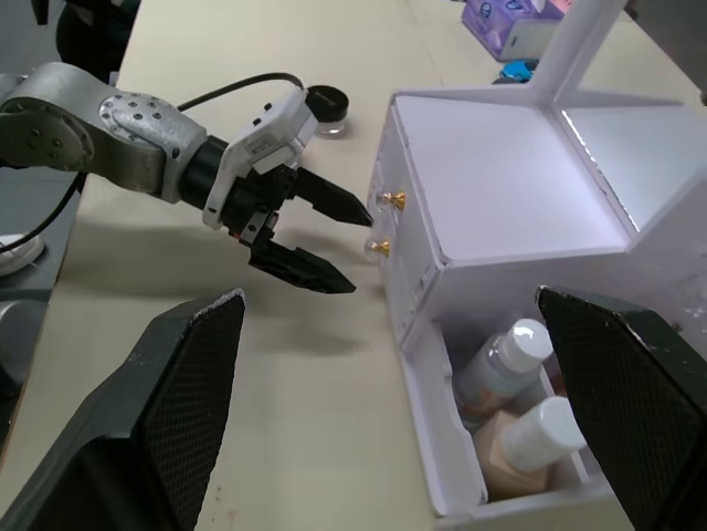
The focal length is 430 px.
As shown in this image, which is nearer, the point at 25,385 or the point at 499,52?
the point at 25,385

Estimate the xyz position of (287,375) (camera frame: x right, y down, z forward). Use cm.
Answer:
(-4.7, 8.0, 30.6)

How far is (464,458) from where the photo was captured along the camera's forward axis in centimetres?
23.2

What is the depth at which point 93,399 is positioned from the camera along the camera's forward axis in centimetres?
6.1

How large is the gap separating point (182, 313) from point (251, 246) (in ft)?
0.696

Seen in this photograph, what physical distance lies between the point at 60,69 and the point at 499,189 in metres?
0.288

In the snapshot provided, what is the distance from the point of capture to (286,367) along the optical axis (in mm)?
309

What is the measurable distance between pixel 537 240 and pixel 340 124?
278mm

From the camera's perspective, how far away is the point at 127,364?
6.5cm

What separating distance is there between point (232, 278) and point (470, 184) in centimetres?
19.3

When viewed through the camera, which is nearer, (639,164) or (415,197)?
(415,197)

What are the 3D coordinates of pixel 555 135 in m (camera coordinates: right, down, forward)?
(0.149, -0.094, 0.323)

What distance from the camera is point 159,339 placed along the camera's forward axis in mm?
70

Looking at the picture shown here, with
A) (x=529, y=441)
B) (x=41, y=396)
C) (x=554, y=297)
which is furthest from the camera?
(x=41, y=396)

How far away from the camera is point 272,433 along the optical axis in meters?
0.282

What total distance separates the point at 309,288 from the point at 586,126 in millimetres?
246

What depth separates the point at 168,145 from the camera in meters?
0.279

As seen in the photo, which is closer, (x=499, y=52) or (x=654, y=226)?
(x=654, y=226)

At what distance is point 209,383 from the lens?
0.078 metres

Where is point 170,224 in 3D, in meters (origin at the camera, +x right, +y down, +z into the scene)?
(-0.156, -0.032, 0.367)

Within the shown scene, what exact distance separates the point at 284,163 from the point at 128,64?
0.352m

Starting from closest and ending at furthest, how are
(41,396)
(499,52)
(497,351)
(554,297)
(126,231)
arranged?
1. (554,297)
2. (497,351)
3. (41,396)
4. (126,231)
5. (499,52)

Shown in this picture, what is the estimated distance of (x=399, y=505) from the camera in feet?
0.880
